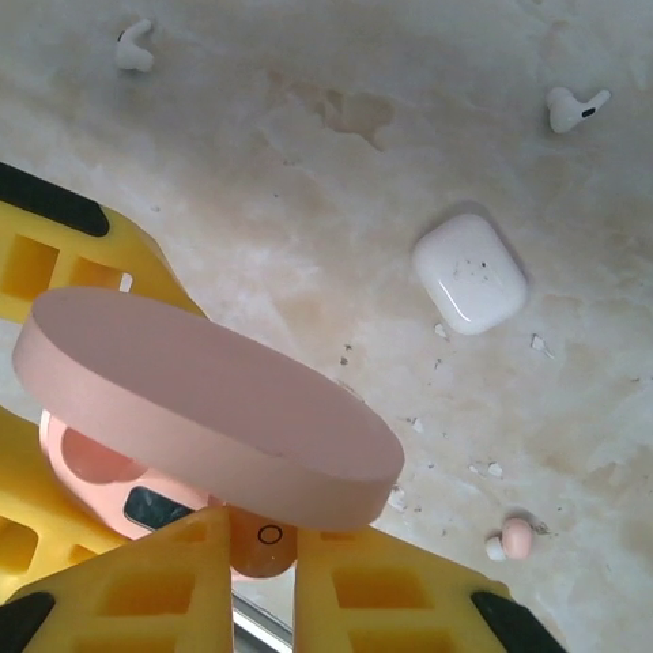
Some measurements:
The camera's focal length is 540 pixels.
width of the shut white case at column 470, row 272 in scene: 45 mm.
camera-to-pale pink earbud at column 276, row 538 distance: 89 mm.
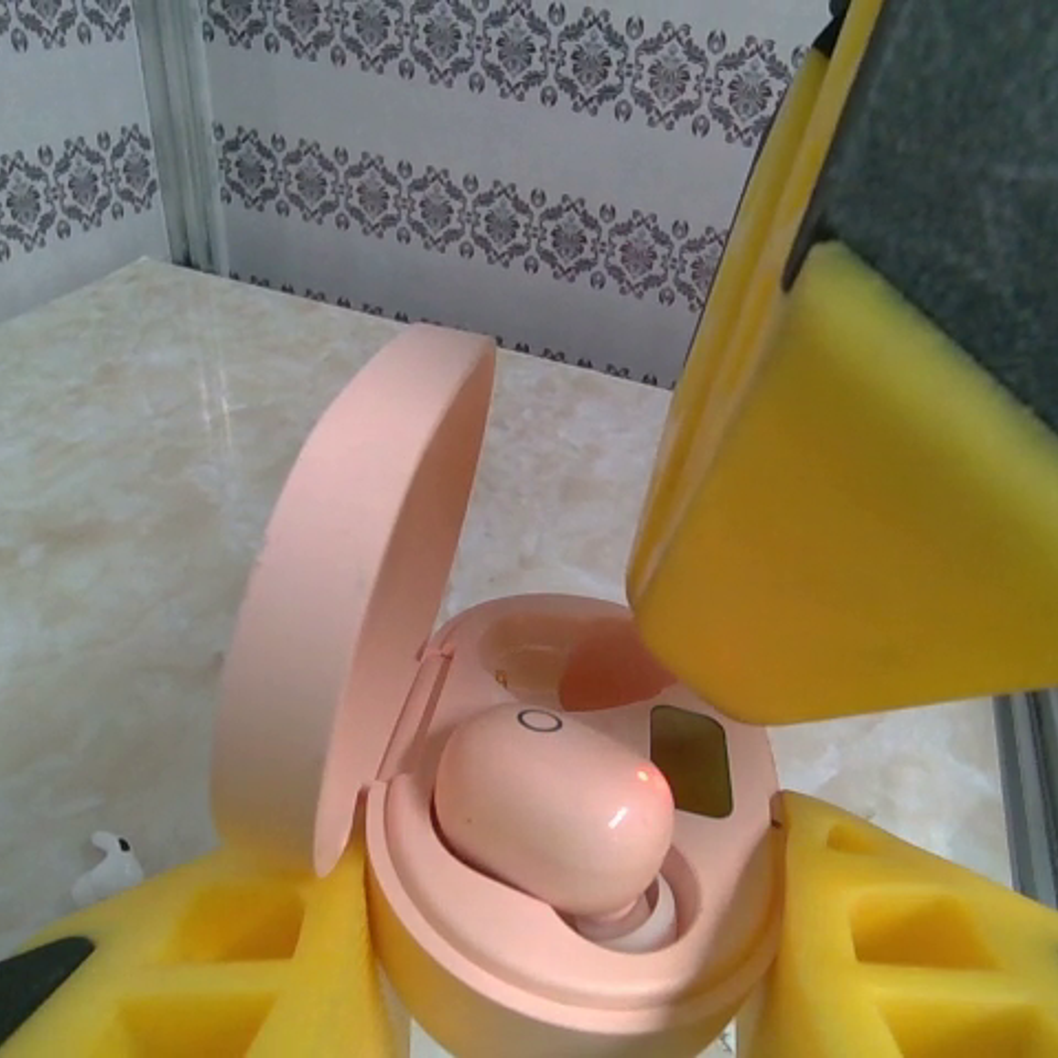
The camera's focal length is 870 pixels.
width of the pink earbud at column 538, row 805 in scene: 14 mm.
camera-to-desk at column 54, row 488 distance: 488 mm.
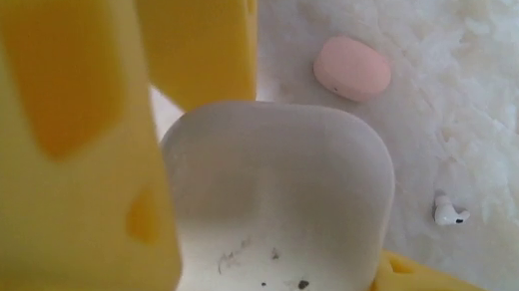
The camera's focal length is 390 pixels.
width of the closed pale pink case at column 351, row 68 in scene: 57 mm.
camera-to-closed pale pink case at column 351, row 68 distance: 300 mm.
